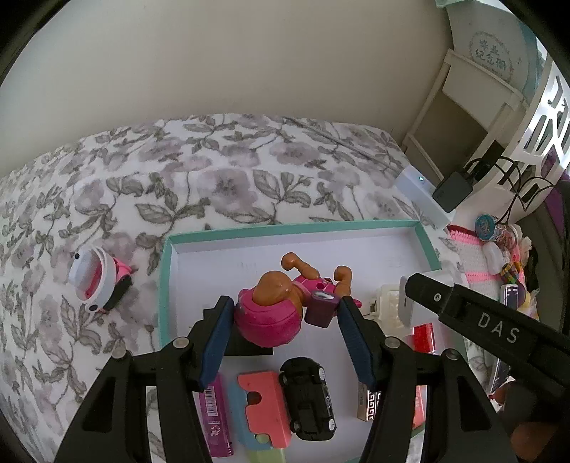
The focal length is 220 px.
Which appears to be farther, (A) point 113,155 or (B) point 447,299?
(A) point 113,155

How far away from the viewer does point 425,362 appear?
62 mm

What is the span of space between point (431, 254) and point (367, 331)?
0.209 m

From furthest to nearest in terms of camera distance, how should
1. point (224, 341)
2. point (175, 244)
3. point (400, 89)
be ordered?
point (400, 89) → point (175, 244) → point (224, 341)

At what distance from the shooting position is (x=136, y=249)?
0.196 meters

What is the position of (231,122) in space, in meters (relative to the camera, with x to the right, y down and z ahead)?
(-0.091, -0.214, 0.332)

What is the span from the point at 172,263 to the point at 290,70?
0.393 m

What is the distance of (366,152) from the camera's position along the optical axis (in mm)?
339

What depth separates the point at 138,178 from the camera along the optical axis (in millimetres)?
226

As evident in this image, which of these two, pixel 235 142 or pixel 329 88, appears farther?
pixel 329 88

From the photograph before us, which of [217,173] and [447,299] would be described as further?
[217,173]

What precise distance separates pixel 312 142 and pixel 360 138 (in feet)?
0.381

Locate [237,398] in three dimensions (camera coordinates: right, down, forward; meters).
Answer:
(-0.035, 0.115, 0.133)

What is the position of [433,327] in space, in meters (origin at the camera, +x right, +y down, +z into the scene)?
(0.177, 0.098, 0.201)

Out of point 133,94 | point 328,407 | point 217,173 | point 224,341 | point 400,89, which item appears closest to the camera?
point 224,341

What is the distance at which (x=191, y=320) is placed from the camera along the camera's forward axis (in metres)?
0.172

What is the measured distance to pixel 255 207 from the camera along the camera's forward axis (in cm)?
24.7

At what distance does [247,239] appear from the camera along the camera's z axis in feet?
0.678

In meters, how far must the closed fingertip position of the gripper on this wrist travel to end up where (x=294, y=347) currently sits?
0.071

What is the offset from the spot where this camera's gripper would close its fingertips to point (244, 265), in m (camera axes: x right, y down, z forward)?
(-0.038, -0.015, 0.076)

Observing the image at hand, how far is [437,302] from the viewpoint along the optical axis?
0.102 meters

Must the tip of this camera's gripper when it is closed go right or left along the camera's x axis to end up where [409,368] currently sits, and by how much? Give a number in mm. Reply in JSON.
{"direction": "right", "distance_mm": 42}

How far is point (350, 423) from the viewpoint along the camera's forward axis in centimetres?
14.3

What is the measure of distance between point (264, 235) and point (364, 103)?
1.346 ft

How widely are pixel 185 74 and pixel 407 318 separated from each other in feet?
1.605

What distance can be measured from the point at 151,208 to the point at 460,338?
0.394 metres

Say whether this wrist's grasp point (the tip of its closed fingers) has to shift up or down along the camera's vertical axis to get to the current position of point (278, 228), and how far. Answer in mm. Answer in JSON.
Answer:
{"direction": "up", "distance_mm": 50}
